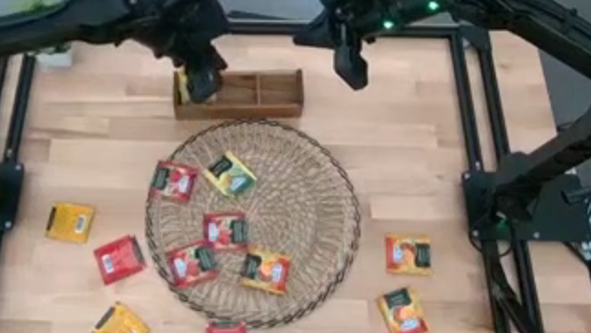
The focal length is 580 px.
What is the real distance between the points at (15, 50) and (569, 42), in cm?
63.4
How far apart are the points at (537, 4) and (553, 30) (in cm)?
3.2
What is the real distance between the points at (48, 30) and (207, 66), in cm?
23.5
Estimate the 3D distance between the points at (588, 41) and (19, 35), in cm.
64.3
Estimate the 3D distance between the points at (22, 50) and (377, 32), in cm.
43.9
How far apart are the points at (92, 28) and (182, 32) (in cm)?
14.8
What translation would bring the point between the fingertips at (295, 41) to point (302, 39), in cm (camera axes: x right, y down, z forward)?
0.8, 0.0, -2.0
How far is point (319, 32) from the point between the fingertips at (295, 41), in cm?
4.9
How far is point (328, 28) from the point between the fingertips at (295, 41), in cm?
7.7
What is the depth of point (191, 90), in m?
0.85
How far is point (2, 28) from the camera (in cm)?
69.8
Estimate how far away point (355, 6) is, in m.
0.66
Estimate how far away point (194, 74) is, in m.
0.86
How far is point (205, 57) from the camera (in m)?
0.87
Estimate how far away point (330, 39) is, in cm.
72.7
